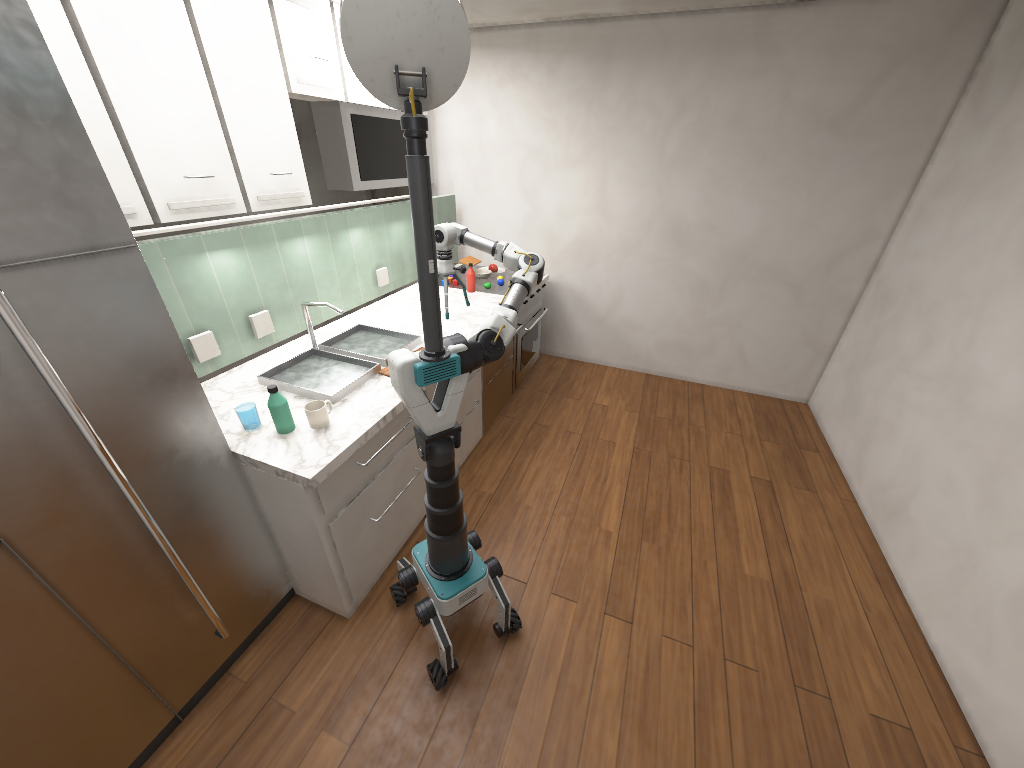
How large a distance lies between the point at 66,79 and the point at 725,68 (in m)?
3.459

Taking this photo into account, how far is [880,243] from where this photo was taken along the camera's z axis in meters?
2.763

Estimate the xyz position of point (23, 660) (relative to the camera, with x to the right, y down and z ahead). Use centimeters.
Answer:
(-125.9, 71.3, 99.4)

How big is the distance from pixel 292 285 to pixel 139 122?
83.5cm

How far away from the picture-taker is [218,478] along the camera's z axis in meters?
1.384

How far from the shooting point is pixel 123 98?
153.1 centimetres

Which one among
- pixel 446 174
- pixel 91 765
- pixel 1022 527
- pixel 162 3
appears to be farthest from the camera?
pixel 446 174

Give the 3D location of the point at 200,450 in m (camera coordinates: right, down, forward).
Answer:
(-1.053, 0.225, 1.304)

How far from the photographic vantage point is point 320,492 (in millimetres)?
1411

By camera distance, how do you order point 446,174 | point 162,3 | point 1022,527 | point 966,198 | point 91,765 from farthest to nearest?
1. point 446,174
2. point 966,198
3. point 162,3
4. point 1022,527
5. point 91,765

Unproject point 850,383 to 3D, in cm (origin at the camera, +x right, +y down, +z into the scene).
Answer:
(249.0, -0.4, 283.9)

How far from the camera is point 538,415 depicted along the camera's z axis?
10.487 ft

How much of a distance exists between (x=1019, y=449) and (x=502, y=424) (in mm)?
2601

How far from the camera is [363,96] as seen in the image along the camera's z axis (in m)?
2.627

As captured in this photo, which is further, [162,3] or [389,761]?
[162,3]

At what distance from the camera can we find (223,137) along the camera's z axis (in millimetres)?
1888

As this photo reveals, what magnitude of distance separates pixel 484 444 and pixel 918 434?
2522 mm

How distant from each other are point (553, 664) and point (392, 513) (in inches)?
38.75

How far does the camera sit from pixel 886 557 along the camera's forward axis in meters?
2.111

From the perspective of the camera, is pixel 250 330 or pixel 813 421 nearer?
pixel 250 330

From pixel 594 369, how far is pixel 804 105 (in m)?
2.440

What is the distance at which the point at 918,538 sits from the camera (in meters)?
1.926
